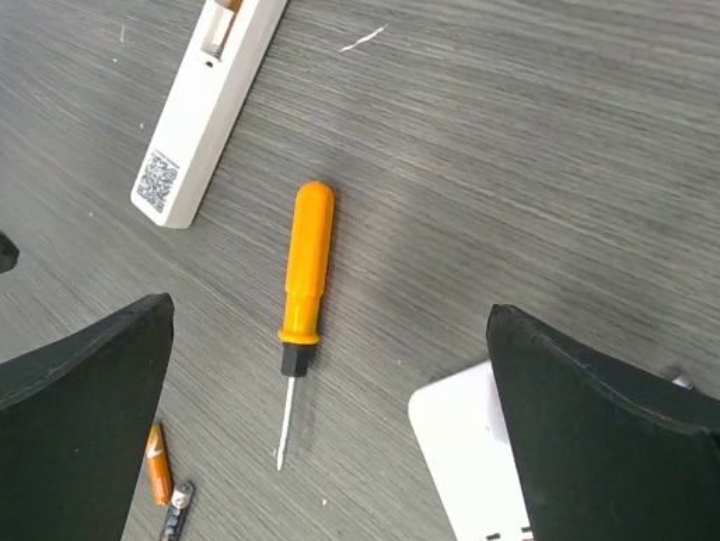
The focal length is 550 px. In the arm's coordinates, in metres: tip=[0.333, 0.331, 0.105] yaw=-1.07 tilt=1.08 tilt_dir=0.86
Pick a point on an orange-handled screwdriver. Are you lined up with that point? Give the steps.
Orange-handled screwdriver: pixel (313, 215)
Spot straight below the gripper: (453, 308)
Offset right in the picture ≈ -0.059 m
Offset up in the picture ≈ 0.040 m
Picture right, in the arm's axes = (cos(yaw), sin(yaw)) = (cos(-1.07), sin(-1.07)) = (0.480, -0.877)
Picture up, in the arm's axes = (-sin(yaw), cos(yaw)) = (0.877, 0.480)
Move = offset right × picture right + offset up × picture up = -0.059 × (0.480, -0.877) + 0.040 × (0.877, 0.480) = (0.007, 0.071) m
Target = tip + move = (0.333, 0.331) + (0.007, 0.071) = (0.340, 0.402) m
Length of the move = √(0.007² + 0.071²) = 0.071 m
Lined up (within 0.02 m)? 0.071 ≥ 0.02, so no
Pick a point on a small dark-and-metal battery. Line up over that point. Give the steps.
Small dark-and-metal battery: pixel (182, 498)
Spot straight below the gripper: (453, 308)
Offset right in the picture ≈ -0.153 m
Offset up in the picture ≈ -0.104 m
Picture right, in the arm's axes = (cos(yaw), sin(yaw)) = (cos(-1.07), sin(-1.07)) = (0.480, -0.877)
Picture up, in the arm's axes = (-sin(yaw), cos(yaw)) = (0.877, 0.480)
Move = offset right × picture right + offset up × picture up = -0.153 × (0.480, -0.877) + (-0.104) × (0.877, 0.480) = (-0.165, 0.084) m
Target = tip + move = (0.333, 0.331) + (-0.165, 0.084) = (0.168, 0.415) m
Length of the move = √((-0.165)² + 0.084²) = 0.185 m
Lined up to begin with (within 0.02 m)? 0.185 ≥ 0.02, so no
